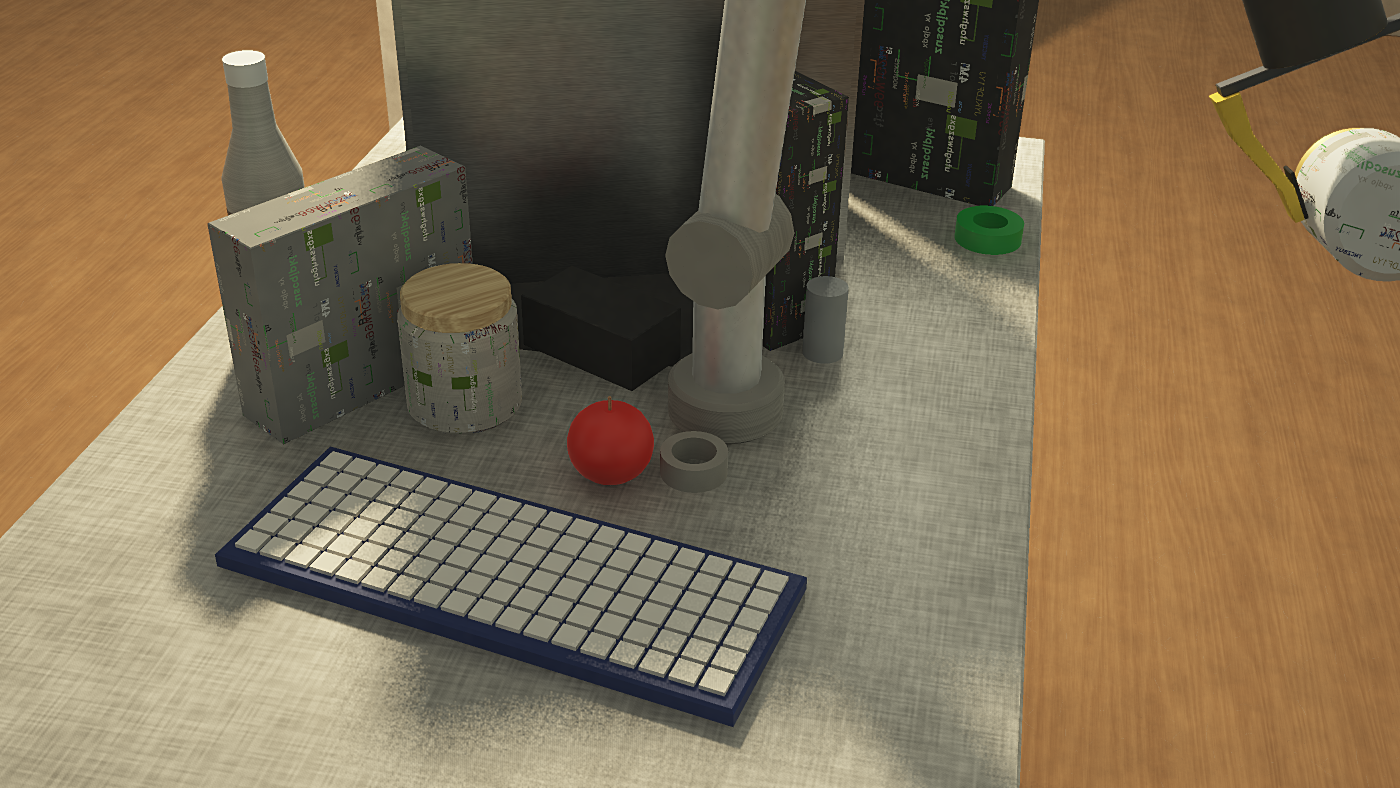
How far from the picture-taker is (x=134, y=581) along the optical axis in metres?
0.95

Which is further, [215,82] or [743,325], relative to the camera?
[215,82]

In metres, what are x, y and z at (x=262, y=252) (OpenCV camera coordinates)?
(-0.293, -0.095, 0.997)

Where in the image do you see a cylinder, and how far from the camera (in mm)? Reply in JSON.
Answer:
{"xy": [825, 319], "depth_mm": 1160}

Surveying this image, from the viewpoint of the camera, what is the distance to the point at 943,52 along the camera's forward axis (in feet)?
4.48

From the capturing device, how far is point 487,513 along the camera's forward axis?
0.99 metres

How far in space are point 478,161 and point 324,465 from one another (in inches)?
12.28

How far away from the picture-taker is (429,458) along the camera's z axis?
3.501 feet

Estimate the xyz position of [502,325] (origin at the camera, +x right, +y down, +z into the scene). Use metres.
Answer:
(-0.141, -0.049, 1.059)

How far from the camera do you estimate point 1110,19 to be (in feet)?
12.79

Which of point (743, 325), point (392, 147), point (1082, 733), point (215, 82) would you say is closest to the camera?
point (743, 325)

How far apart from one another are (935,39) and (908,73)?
0.145ft

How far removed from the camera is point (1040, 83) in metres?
3.52

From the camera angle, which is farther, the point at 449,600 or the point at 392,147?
the point at 392,147

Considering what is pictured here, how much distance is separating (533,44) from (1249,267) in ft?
6.49

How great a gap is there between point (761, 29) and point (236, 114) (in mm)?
417

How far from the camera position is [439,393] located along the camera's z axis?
106.7 centimetres

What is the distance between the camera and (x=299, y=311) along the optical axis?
1040 millimetres
